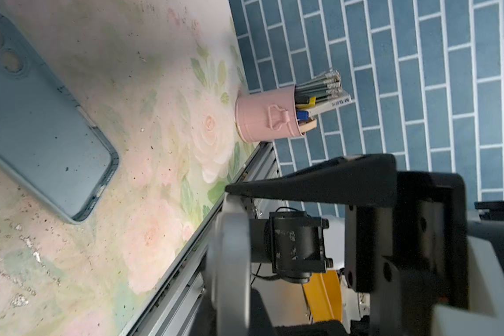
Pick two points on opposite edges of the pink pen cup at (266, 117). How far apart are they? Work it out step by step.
True size ≈ 8.8 cm
Edges: (263, 92), (270, 140)
Size in pixels = sqrt((270 - 263)^2 + (140 - 92)^2) = 49 px
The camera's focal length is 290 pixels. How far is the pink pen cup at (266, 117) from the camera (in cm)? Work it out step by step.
Distance from the camera = focal length * true size / size in pixels = 290 * 8.8 / 49 = 52.1 cm
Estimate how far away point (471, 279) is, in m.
0.102
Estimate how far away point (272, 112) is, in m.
0.543
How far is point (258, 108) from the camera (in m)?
0.557
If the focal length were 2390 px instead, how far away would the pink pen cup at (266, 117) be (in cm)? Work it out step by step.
Distance from the camera = focal length * true size / size in pixels = 2390 * 8.8 / 49 = 429.2 cm
